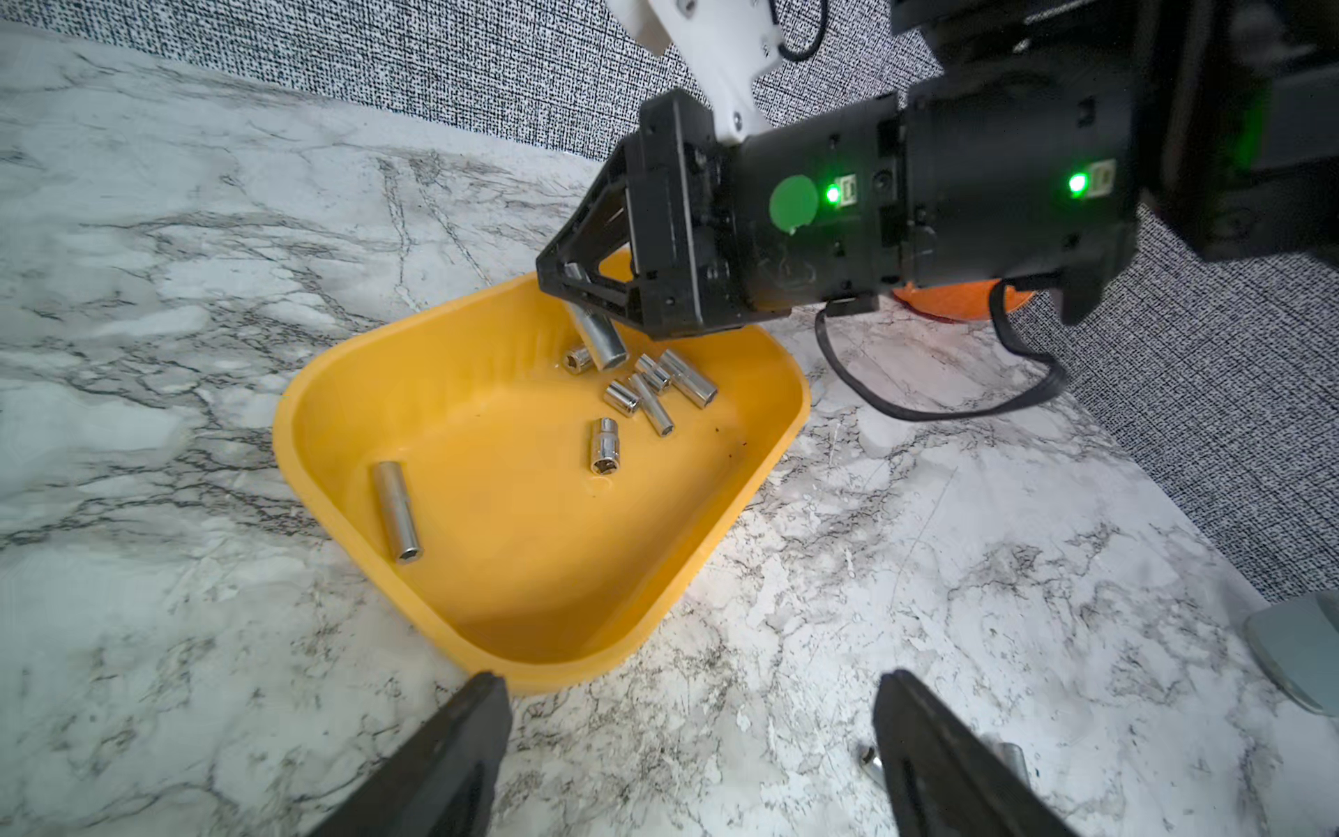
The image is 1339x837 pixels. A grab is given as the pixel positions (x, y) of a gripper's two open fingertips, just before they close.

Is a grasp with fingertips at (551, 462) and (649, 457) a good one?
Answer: Yes

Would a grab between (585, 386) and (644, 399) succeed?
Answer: No

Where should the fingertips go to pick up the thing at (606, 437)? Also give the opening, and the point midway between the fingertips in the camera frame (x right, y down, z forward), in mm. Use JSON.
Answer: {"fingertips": [[569, 447], [635, 455]], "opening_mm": 38, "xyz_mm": [-46, 15, 267]}

